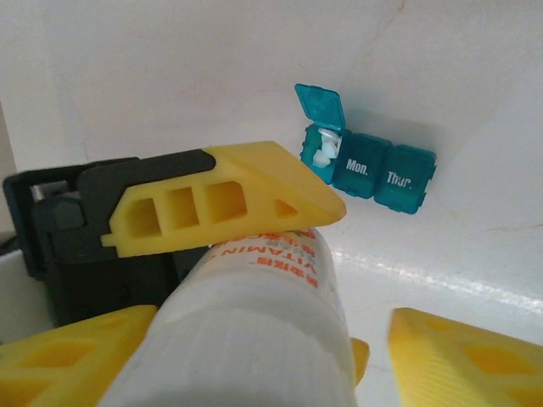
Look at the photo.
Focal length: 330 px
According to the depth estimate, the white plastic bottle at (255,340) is 0.05 m from the camera.
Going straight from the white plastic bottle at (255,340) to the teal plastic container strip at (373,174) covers 0.18 m.
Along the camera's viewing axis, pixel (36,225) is 0.10 m out.
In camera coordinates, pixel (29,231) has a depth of 0.10 m.
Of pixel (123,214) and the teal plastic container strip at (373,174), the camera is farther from the teal plastic container strip at (373,174).
